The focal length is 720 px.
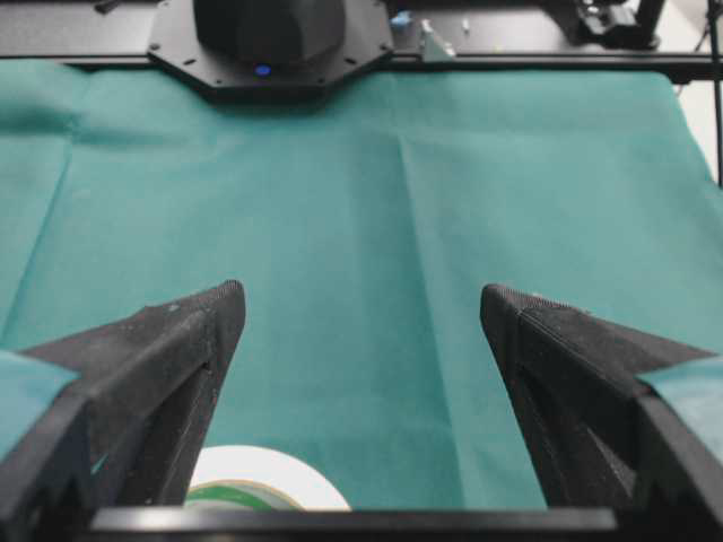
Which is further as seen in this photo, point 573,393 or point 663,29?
point 663,29

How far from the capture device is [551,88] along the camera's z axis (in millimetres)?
589

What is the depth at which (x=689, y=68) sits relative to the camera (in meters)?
0.619

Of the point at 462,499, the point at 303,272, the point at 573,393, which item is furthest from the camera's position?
the point at 303,272

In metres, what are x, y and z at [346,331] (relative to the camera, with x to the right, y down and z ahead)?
(-0.001, 0.036, 0.405)

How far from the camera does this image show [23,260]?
0.435 m

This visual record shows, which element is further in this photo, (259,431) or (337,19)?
(337,19)

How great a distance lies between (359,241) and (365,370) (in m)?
0.102

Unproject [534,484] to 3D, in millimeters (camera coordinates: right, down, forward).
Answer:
(89, 104, 341)

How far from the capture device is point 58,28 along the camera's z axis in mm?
647

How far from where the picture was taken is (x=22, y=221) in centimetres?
46.0

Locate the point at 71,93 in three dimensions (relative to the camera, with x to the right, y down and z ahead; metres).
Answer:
(-0.213, -0.134, 0.551)

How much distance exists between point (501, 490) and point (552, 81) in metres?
0.379

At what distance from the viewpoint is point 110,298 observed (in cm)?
41.6

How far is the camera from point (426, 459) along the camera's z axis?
0.349 m

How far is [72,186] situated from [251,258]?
0.142 meters

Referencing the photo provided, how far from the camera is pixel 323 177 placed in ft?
1.647

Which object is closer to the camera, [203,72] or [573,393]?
[573,393]

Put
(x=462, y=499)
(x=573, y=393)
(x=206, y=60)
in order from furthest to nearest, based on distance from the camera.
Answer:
(x=206, y=60) > (x=462, y=499) > (x=573, y=393)

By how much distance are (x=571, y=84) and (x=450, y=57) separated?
103mm

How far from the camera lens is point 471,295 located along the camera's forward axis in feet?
1.404

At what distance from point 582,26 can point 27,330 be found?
54.5 centimetres

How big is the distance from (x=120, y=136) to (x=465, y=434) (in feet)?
1.087
